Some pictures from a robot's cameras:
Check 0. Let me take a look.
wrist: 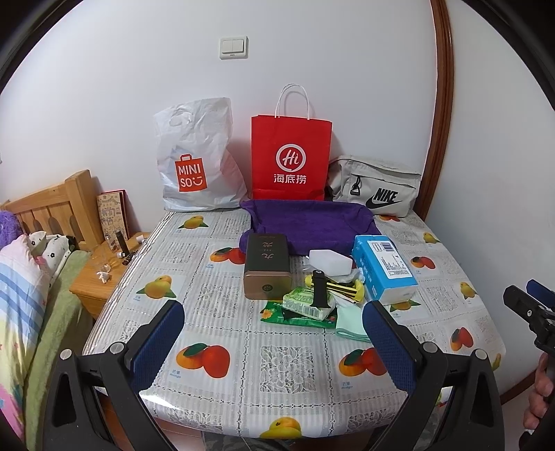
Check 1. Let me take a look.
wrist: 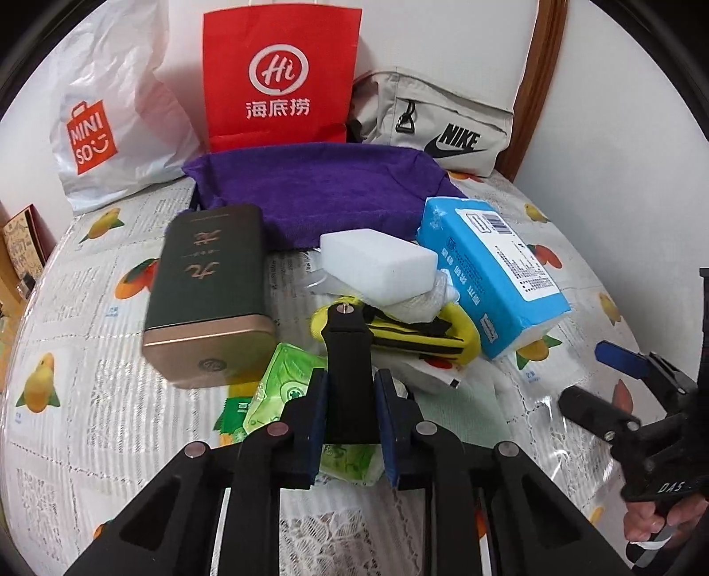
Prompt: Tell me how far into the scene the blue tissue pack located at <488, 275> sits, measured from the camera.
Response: 7.6 inches

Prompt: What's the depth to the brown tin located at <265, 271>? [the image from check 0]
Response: 13.7 inches

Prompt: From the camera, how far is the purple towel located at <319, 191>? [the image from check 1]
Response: 12.7 inches

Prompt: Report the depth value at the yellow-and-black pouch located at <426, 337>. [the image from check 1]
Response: 5.9 inches

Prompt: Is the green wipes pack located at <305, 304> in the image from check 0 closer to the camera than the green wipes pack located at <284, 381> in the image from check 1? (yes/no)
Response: no

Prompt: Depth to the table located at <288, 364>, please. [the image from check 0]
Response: 10.8 inches

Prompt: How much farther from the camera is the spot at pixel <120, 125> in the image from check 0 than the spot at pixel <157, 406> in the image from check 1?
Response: 16.4 inches

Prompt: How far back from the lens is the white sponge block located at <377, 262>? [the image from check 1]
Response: 6.4 inches

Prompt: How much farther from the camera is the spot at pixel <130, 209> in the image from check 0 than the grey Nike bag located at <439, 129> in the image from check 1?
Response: 15.3 inches

